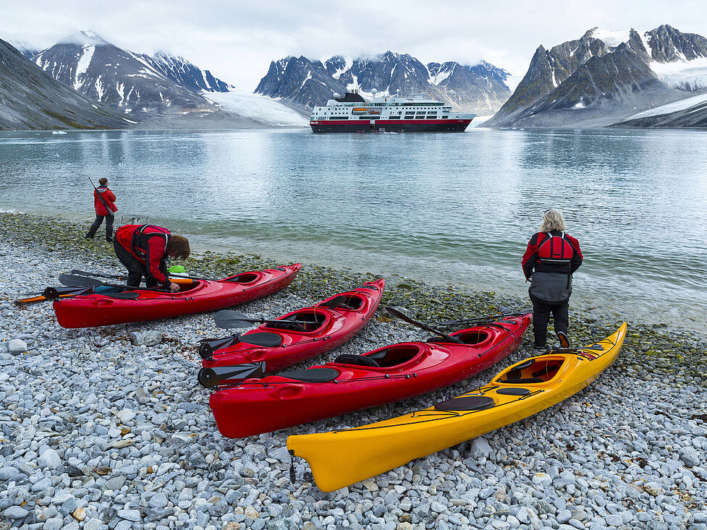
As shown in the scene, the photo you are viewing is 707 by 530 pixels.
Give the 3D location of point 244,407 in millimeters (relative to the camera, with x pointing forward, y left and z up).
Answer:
(4887, 1227, -1609)

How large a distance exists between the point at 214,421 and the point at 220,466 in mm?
839

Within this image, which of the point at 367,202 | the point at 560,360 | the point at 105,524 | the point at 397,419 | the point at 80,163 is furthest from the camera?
the point at 80,163

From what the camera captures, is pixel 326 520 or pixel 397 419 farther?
pixel 397 419

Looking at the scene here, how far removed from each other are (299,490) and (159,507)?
129 cm

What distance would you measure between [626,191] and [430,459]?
28.3 metres

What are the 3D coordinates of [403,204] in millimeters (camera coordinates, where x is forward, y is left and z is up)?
(23500, -2685, 3279)

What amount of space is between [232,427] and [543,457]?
3.56 meters

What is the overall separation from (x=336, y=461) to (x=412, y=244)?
1241 centimetres

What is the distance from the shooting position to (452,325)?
863 centimetres

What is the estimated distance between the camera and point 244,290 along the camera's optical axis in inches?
363

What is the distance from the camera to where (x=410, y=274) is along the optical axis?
12.9 m

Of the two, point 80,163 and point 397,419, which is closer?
point 397,419

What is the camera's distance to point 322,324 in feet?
24.1

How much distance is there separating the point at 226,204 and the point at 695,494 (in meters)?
22.3

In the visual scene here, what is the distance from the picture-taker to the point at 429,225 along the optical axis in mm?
18711

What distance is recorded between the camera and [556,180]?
106 feet

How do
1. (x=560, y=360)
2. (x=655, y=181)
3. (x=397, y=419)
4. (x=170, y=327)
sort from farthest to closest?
(x=655, y=181)
(x=170, y=327)
(x=560, y=360)
(x=397, y=419)

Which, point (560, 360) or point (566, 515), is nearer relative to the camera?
point (566, 515)

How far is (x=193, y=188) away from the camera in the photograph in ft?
96.0

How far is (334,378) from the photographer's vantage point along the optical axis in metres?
5.44

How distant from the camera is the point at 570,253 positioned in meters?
6.93

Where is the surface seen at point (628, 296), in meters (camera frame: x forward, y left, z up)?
(11.41, -7.14, -0.81)
